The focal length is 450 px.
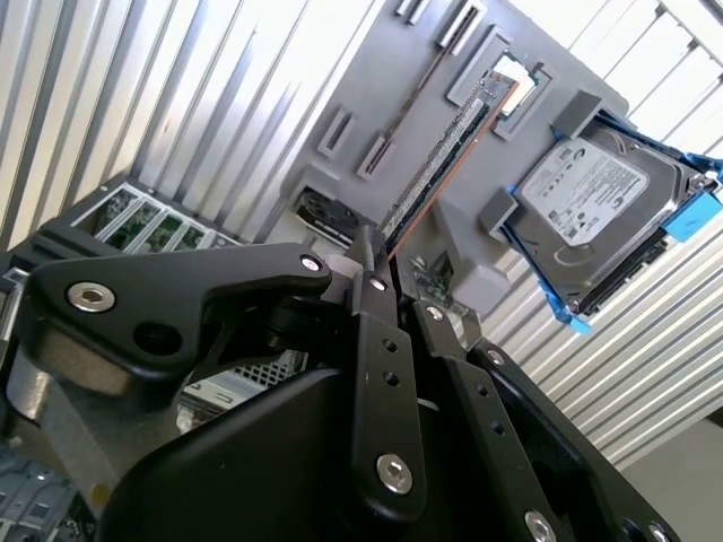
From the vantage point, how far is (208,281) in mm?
83

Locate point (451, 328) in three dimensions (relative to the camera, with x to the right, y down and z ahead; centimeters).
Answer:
(2.5, 1.6, 12.1)

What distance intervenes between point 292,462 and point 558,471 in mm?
59

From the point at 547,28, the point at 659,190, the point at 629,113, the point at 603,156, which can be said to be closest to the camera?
the point at 659,190

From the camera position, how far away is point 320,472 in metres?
0.07

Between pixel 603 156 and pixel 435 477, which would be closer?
pixel 435 477

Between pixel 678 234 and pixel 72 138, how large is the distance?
1.443 ft

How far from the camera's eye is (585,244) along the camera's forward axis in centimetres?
28.1

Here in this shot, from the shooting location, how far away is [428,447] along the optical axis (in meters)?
0.08

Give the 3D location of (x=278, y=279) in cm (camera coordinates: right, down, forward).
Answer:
(-1.7, 0.2, 9.5)

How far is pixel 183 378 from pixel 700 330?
56.6cm

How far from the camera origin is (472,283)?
10.75 inches

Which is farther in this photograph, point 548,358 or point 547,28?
point 548,358

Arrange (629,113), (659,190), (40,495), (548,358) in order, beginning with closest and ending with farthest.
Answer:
(659,190) → (629,113) → (40,495) → (548,358)

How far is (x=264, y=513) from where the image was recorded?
5.6 centimetres

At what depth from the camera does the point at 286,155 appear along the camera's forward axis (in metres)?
0.37

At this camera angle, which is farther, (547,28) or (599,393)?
(599,393)

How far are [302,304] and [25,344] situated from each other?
5.2 cm

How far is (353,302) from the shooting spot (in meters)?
0.11

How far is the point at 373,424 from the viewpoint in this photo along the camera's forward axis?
0.228ft

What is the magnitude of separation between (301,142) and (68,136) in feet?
0.63

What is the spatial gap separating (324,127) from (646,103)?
26.1 cm

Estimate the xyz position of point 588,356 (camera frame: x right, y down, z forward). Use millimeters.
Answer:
(251, 95, 489)
